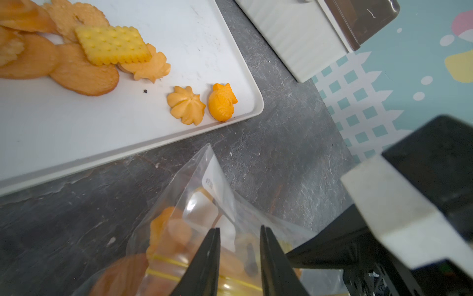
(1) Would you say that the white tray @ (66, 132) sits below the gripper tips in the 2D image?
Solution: no
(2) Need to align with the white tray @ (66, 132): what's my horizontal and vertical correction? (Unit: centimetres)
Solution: 11.9 cm to the left, 4.3 cm up
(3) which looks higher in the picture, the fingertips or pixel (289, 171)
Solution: pixel (289, 171)
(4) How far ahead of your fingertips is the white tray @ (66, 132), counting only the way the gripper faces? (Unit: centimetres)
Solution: 4.3 cm
